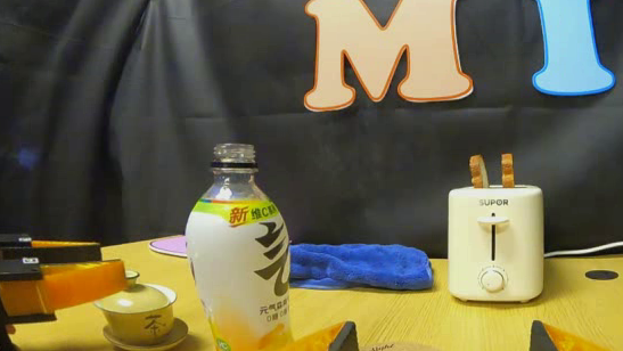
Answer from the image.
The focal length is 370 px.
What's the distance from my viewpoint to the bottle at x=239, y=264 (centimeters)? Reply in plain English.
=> The depth at the bottle at x=239, y=264 is 21.3 cm.
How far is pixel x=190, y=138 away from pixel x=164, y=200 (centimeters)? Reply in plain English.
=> From pixel x=190, y=138 to pixel x=164, y=200 it is 22.6 cm.
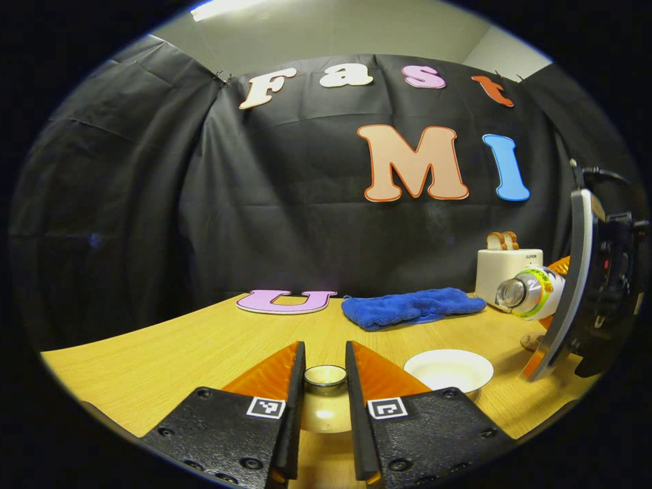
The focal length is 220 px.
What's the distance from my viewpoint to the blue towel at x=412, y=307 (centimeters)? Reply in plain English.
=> The depth at the blue towel at x=412, y=307 is 41.0 cm.
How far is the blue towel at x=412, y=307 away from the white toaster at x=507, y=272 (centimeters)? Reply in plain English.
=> From the blue towel at x=412, y=307 to the white toaster at x=507, y=272 it is 23.8 cm.
